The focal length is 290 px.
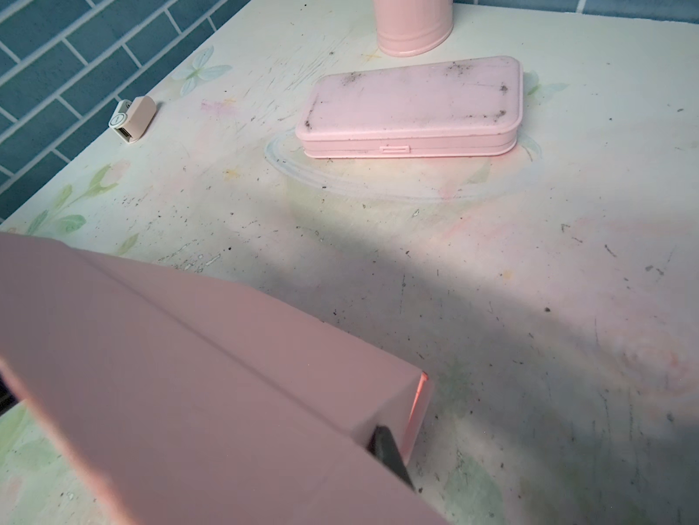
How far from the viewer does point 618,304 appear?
0.183 m

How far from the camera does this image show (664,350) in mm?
166

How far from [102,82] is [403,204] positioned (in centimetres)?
55.9

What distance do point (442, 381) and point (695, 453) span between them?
0.416 ft

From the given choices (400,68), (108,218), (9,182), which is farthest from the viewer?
(9,182)

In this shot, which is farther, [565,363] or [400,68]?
[400,68]

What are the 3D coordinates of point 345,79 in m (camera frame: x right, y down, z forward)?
(-0.003, -0.178, 0.317)

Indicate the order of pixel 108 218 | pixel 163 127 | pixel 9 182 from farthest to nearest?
pixel 9 182
pixel 163 127
pixel 108 218

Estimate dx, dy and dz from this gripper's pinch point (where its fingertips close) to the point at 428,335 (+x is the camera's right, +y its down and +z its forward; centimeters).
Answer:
(5.4, -0.6, 11.2)

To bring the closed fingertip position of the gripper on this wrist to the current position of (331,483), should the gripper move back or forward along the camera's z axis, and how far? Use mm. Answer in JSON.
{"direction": "back", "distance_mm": 24}

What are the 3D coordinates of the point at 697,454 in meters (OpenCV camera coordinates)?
(0.178, 0.092, 0.143)

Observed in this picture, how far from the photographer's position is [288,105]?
37.9cm

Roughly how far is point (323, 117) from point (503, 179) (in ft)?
0.575

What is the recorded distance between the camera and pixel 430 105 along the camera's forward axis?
265 mm

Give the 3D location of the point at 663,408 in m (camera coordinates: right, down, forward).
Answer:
(0.172, 0.075, 0.154)

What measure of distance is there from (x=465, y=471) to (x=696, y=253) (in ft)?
0.649

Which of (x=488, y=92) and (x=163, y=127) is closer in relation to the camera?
(x=488, y=92)

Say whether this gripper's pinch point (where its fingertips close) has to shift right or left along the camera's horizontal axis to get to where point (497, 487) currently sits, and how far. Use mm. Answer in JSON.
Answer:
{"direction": "right", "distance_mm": 81}

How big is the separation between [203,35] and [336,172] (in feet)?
1.655

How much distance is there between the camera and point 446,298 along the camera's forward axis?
214 mm

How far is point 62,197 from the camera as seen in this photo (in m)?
0.418

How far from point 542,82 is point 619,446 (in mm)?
290

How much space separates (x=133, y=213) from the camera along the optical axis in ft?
1.178

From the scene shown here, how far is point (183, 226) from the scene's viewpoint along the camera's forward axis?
0.325m

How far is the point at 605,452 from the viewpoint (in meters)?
0.152

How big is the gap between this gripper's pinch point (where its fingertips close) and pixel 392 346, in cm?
11.8

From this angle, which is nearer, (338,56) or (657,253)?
(657,253)
